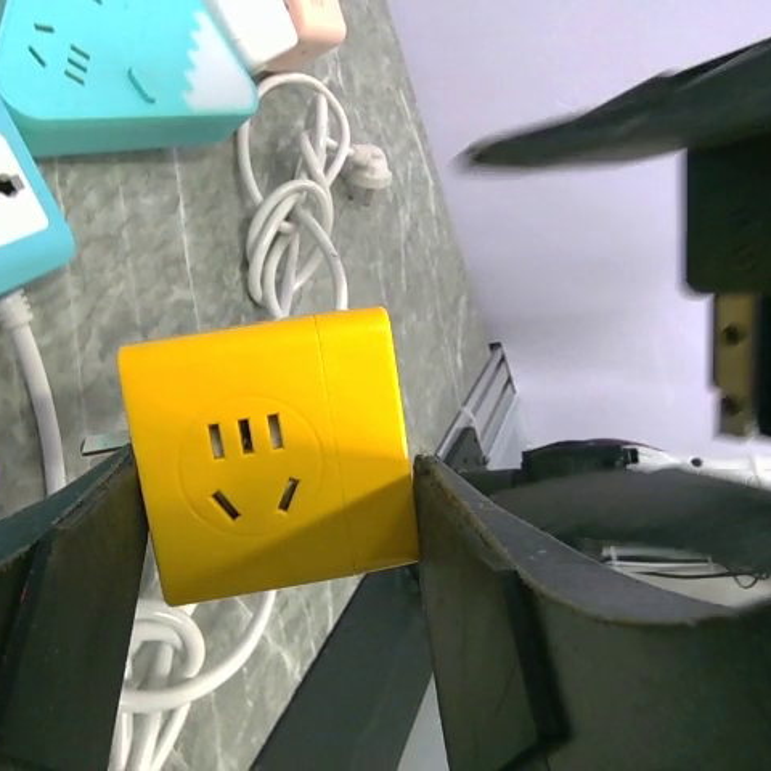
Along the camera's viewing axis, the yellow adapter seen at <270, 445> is 13.3 centimeters out.
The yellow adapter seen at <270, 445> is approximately 5.6 centimeters in width.
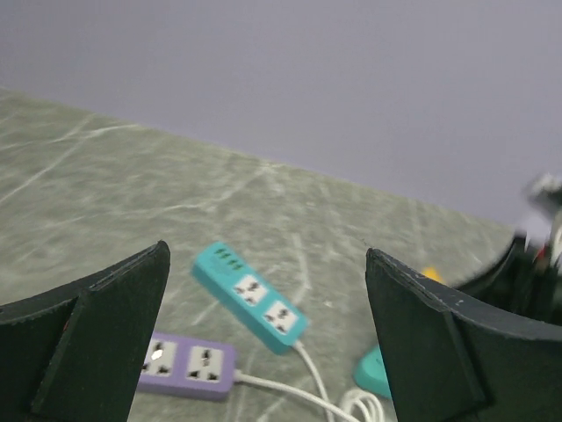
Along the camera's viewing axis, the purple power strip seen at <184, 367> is 34.2 centimeters out.
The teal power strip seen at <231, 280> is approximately 5.6 centimeters in width.
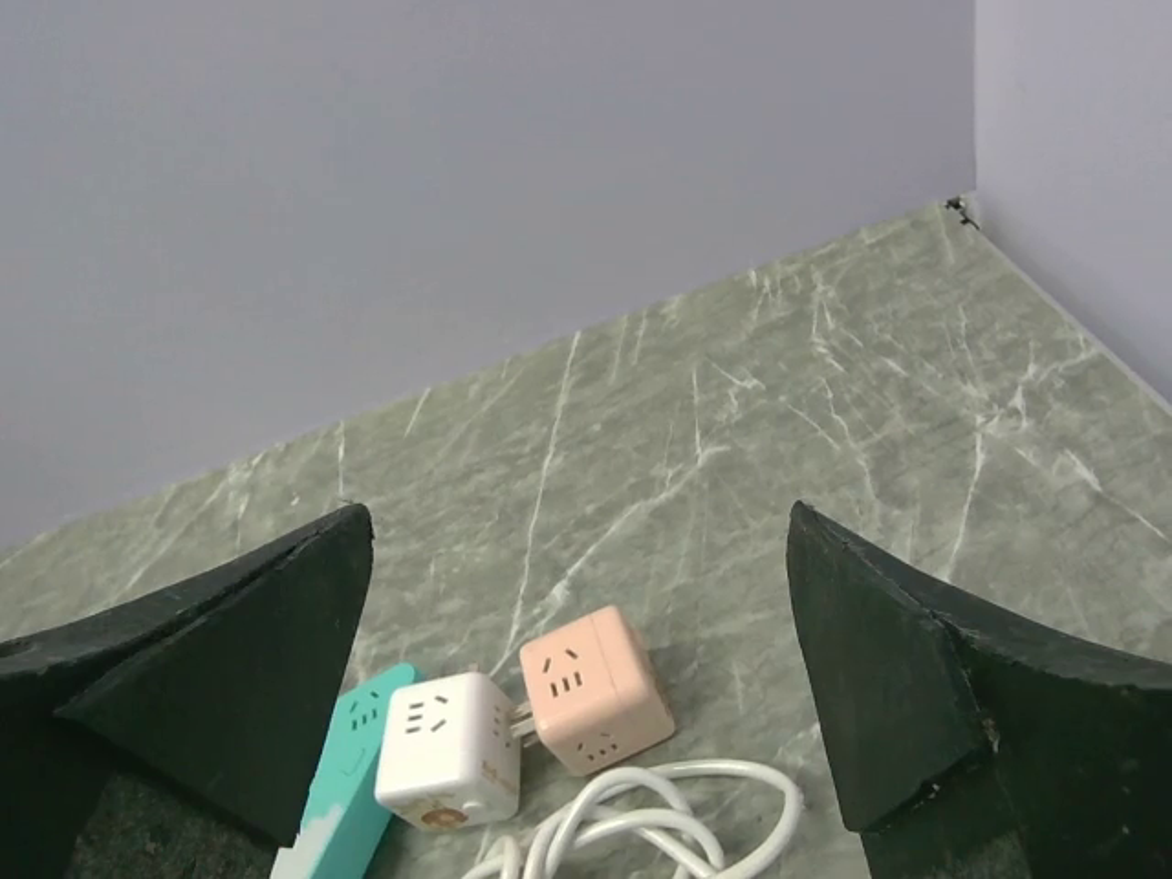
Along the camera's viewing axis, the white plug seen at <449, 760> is 34.1 centimeters out.
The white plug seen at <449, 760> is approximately 6.8 centimeters in width.
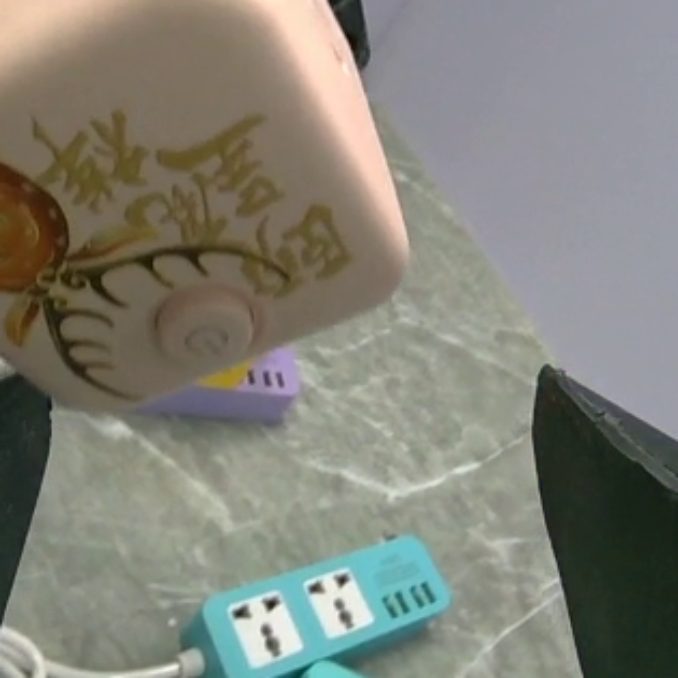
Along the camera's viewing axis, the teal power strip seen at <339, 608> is 46.5 centimeters out.
